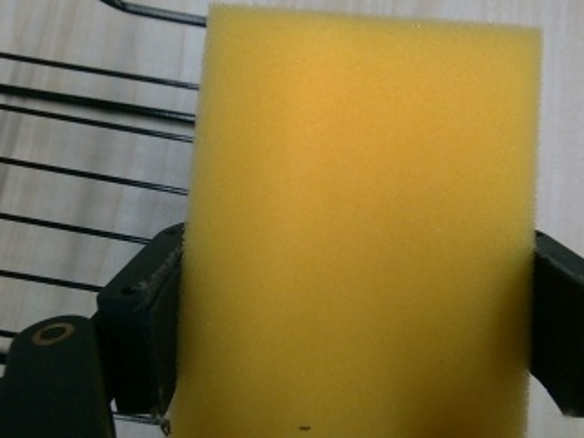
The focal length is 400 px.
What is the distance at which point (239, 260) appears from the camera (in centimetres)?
7.4

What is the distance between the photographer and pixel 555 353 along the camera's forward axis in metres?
0.07

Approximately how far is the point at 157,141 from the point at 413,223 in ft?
0.41

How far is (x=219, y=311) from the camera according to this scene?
0.08m

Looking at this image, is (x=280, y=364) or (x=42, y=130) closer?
(x=280, y=364)

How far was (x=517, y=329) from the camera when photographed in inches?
2.95

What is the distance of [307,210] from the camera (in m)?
0.07

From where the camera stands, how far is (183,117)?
0.544 ft

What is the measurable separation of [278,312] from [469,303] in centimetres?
3.6

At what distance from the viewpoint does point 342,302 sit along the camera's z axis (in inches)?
2.90

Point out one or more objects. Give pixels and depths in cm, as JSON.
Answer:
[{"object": "yellow sponge", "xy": [354, 227], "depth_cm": 7.3}]

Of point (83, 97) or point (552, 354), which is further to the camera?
point (83, 97)

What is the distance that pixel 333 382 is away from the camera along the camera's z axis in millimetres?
75

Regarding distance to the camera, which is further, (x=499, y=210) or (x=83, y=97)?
(x=83, y=97)

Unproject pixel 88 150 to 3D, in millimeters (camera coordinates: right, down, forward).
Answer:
(-82, -28, 164)

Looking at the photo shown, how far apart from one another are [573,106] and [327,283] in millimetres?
165

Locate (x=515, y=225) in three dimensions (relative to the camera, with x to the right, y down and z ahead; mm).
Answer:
(43, 1, 74)
